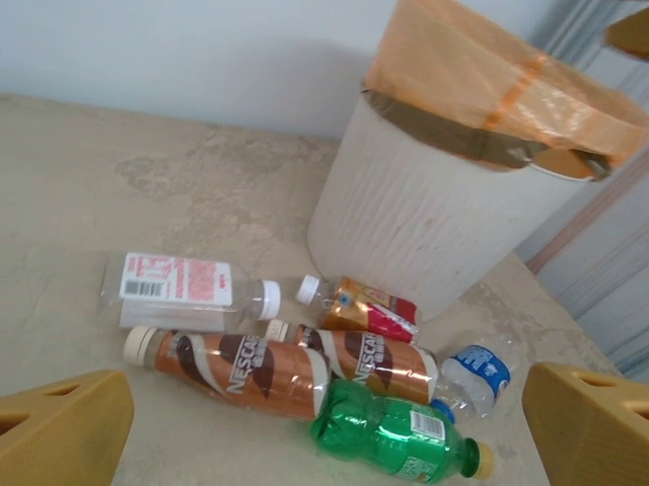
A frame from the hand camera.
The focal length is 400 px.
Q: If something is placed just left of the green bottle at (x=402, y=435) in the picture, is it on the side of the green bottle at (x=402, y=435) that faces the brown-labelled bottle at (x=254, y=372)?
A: Yes
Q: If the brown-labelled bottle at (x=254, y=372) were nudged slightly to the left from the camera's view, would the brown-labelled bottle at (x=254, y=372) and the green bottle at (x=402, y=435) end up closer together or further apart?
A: Further apart
